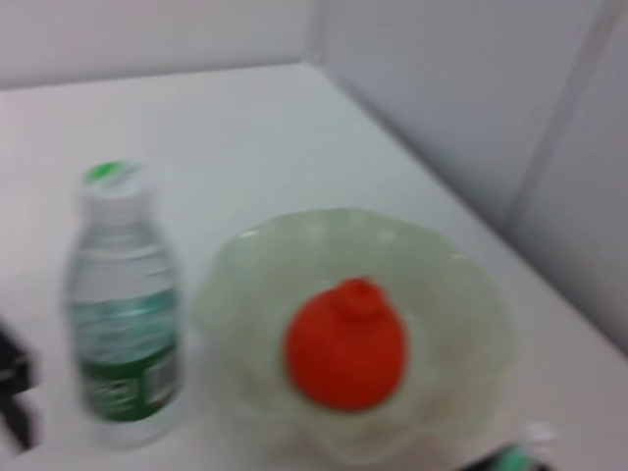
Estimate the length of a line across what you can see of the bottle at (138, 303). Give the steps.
Real size ~ 5.4 cm
Edges: (67, 305), (178, 303)
Size in pixels = sqrt((178 - 67)**2 + (305 - 303)**2) = 111 px
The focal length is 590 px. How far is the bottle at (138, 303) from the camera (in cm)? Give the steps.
Distance from the camera = focal length * real size / size in pixels = 590 * 5.4 / 111 = 28.7 cm
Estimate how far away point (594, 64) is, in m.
0.472
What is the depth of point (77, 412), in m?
0.377
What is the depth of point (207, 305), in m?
0.402
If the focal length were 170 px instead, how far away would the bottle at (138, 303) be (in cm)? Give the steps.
Distance from the camera = focal length * real size / size in pixels = 170 * 5.4 / 111 = 8.3 cm
